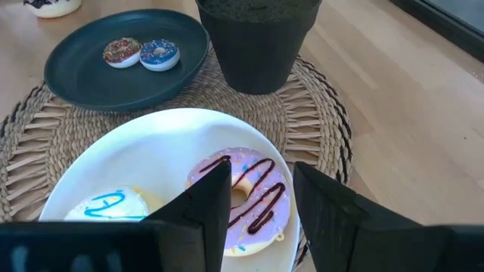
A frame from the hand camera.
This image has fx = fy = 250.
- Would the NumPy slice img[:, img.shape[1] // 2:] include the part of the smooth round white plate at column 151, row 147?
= no
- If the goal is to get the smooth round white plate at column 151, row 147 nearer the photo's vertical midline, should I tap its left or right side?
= left
